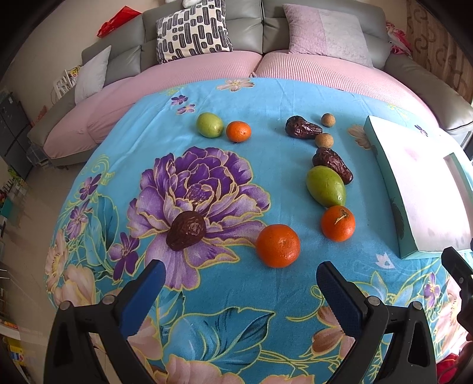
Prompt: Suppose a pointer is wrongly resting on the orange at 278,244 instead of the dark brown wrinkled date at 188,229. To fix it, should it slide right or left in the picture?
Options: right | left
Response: left

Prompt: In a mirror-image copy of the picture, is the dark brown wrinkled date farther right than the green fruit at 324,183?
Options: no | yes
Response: yes

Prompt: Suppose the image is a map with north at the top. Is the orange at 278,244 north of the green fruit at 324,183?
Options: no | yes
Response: no

